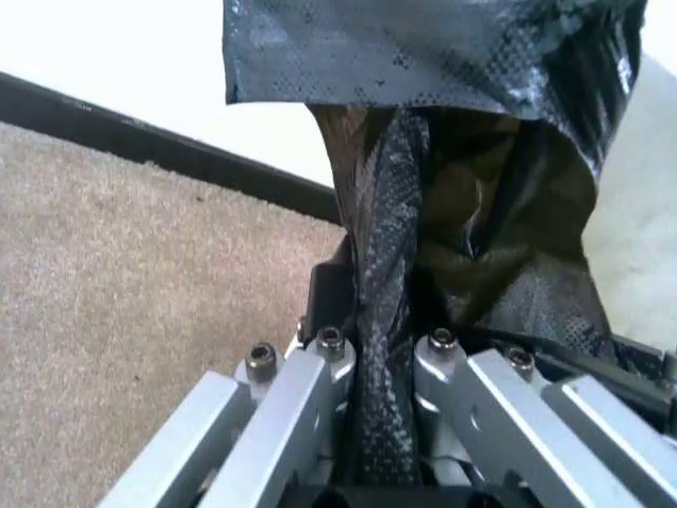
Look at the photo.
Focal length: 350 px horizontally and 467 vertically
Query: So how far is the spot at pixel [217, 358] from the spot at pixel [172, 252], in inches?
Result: That's roughly 5 in.
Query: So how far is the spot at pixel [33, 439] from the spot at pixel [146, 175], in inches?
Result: That's roughly 11 in.
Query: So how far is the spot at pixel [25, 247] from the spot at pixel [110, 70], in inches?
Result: That's roughly 7 in.
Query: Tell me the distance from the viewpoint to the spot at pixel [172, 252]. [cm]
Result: I'd estimate 45 cm.
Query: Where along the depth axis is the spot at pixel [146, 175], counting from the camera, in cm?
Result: 49 cm or so.
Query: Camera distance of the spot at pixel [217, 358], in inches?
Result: It's roughly 16 in from the lens.
